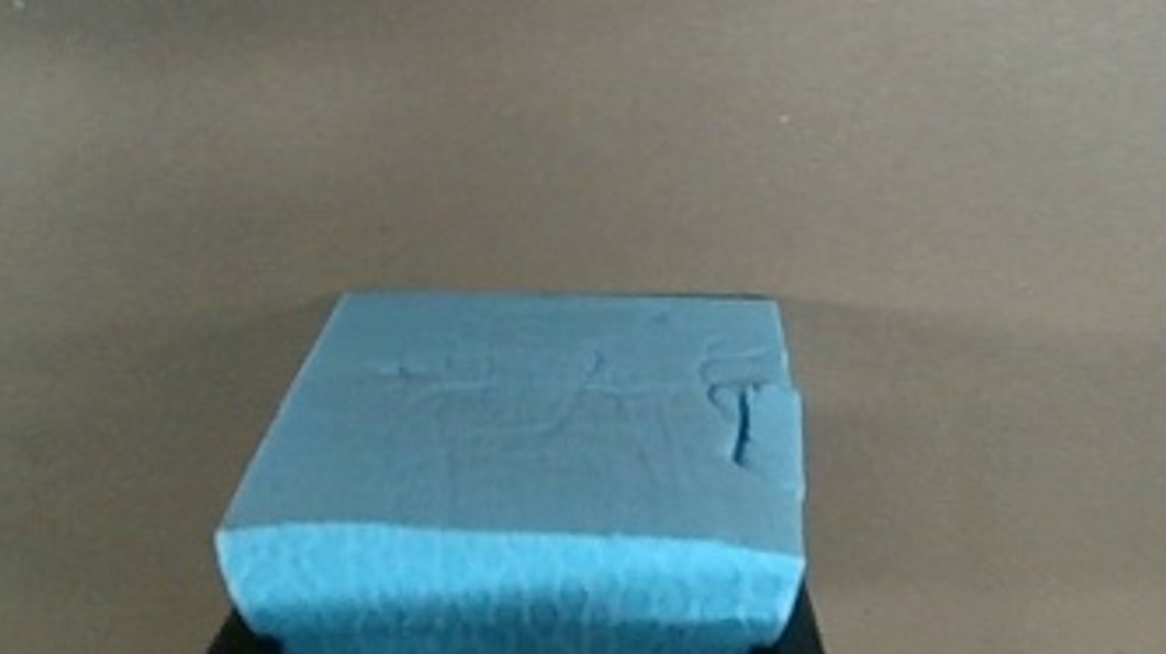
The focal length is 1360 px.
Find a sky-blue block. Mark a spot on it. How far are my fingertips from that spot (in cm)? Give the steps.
Where the fingertips would meet: pixel (532, 641), depth: about 16.4 cm
Sky-blue block: pixel (509, 529), depth: about 13.3 cm
Ahead = object depth - fingertip depth = 13.3 - 16.4 = -3.1 cm
Right of the fingertips: about 0.0 cm
Down from the fingertips: about -2.2 cm
Straight-line distance = sqrt(ahead^2 + right^2 + down^2) = sqrt((-3.1)^2 + 0.0^2 + (-2.2)^2) = 3.8 cm
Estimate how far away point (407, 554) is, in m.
0.133
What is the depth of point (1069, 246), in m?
0.177
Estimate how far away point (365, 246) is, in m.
0.178
